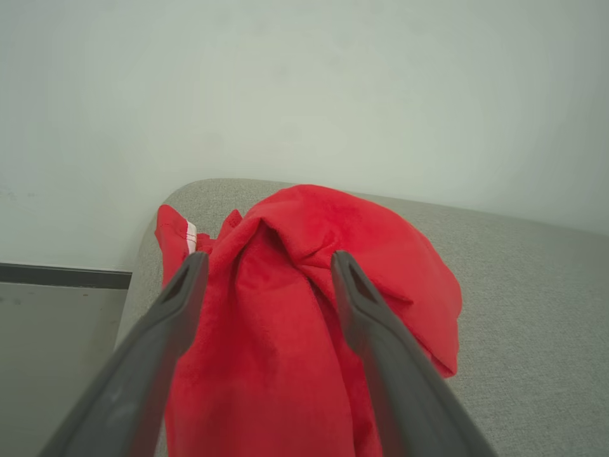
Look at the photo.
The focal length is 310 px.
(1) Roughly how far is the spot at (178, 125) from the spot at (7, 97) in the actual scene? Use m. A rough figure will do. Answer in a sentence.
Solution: Measured point to point, the spot at (178, 125) and the spot at (7, 97) are 0.21 m apart.
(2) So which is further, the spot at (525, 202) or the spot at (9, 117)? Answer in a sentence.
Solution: Of the spot at (525, 202) and the spot at (9, 117), the one with the larger depth is the spot at (525, 202).
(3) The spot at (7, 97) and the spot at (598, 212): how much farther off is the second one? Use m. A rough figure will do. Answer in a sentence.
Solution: Measured from the camera, the spot at (598, 212) sits behind the spot at (7, 97) by 0.24 m.
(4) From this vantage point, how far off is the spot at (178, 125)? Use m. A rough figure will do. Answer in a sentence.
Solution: The spot at (178, 125) has a depth from the camera of 0.42 m.
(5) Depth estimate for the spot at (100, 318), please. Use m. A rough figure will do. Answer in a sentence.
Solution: The photo places the spot at (100, 318) at a depth of 0.52 m.
